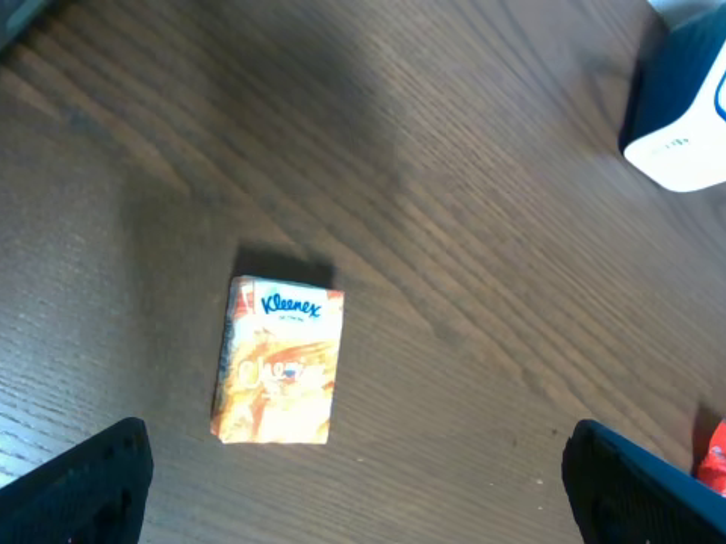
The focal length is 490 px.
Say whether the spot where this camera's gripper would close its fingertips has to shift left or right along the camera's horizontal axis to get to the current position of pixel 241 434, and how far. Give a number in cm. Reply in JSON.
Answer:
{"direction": "left", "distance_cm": 5.1}

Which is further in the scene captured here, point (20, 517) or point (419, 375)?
point (419, 375)

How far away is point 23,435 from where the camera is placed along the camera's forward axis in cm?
19.9

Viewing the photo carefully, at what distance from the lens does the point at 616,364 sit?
1.258 ft

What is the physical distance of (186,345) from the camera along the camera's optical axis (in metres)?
0.23

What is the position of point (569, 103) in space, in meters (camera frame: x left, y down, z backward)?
(-0.155, -0.127, -0.371)

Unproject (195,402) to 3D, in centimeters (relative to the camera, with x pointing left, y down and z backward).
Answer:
(8.0, 6.3, -23.3)

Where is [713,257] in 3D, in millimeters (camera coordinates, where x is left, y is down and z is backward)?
(-325, -13, -458)

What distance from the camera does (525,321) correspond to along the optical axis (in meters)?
0.34

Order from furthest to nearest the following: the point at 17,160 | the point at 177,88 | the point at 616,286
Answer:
the point at 616,286 > the point at 177,88 > the point at 17,160

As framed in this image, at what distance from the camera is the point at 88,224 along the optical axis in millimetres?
214

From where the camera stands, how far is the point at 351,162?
0.28m

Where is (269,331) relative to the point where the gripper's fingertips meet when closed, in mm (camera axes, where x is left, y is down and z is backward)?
(39, -7, -127)

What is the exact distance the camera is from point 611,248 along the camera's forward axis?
38.7 cm

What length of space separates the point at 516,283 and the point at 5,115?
0.30 metres

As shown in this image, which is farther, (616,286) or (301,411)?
(616,286)

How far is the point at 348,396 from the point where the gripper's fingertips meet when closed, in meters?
0.18

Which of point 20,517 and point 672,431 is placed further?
point 672,431

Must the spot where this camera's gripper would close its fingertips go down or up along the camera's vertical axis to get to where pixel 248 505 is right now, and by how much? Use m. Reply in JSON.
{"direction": "down", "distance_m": 0.083}

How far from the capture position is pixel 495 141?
1.092ft

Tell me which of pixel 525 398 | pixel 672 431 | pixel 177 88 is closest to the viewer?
pixel 177 88

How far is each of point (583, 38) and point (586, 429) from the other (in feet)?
1.25

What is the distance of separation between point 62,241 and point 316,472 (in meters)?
0.17

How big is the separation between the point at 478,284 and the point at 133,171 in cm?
21.2

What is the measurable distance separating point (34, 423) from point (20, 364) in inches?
1.00

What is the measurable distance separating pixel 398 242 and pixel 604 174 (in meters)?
0.20

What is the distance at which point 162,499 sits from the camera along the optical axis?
224 mm
